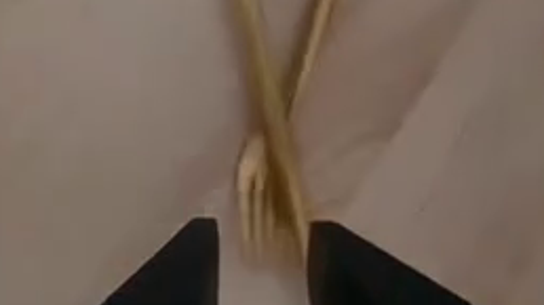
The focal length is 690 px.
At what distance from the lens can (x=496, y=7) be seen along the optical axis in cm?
29.6

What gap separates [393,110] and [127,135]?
108 mm

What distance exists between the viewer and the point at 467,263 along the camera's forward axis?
0.973 feet

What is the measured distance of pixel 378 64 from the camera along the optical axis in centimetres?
27.1

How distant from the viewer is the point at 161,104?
23.0cm

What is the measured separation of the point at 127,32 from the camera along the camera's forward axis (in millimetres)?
223

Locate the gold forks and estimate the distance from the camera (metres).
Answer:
(277, 106), 0.245 metres

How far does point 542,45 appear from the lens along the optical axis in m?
0.31

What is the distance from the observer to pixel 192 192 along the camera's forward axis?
0.24 metres

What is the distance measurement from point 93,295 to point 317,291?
0.472ft

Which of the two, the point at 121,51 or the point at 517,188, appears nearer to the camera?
the point at 121,51

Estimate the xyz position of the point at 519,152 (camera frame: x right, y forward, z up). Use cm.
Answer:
(10.7, 30.7, 0.0)

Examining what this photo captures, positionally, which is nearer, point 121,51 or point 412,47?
point 121,51

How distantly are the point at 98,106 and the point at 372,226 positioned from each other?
0.12 metres

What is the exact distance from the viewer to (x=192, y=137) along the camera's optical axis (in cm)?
23.6

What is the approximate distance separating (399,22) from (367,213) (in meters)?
0.08

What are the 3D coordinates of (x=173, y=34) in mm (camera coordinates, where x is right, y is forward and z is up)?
(-34, 231, 40)

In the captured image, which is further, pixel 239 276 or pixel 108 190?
pixel 239 276
